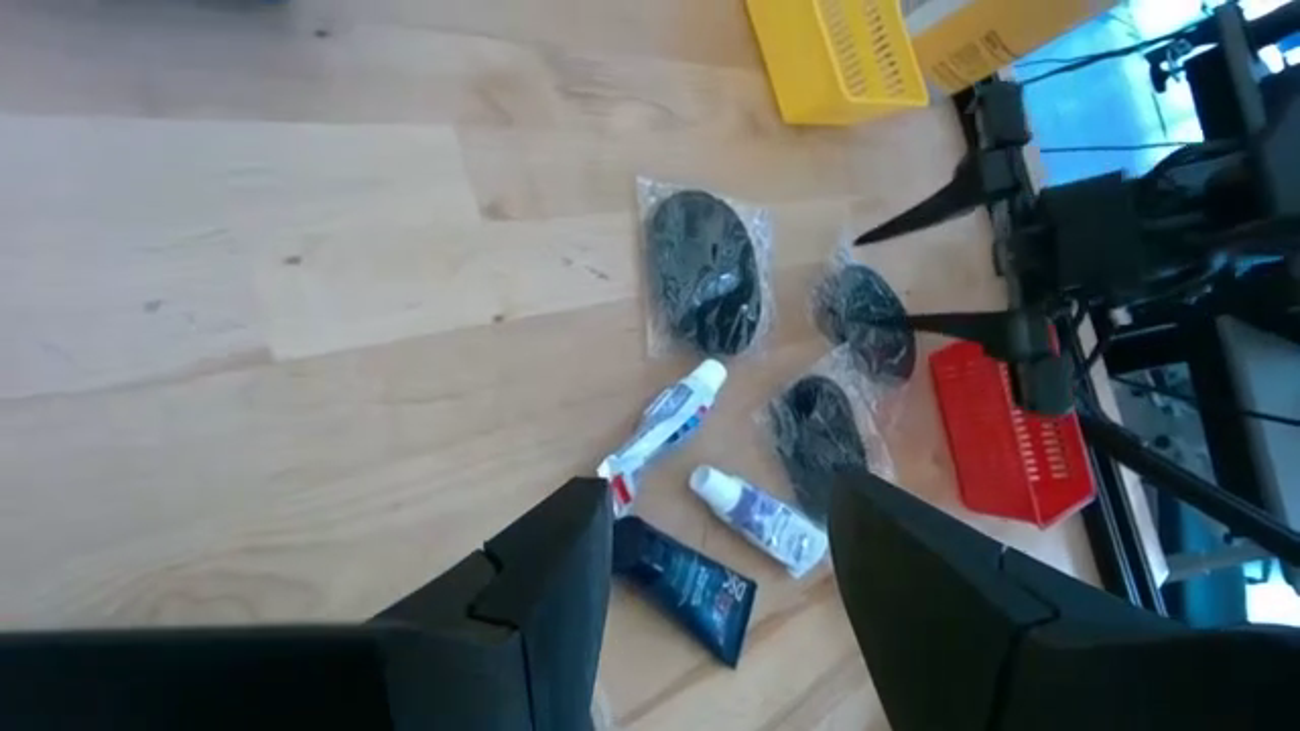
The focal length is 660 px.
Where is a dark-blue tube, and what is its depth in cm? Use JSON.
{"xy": [693, 587], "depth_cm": 30.8}
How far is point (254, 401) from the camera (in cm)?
23.3
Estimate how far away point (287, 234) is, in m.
0.25
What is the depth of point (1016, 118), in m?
0.34
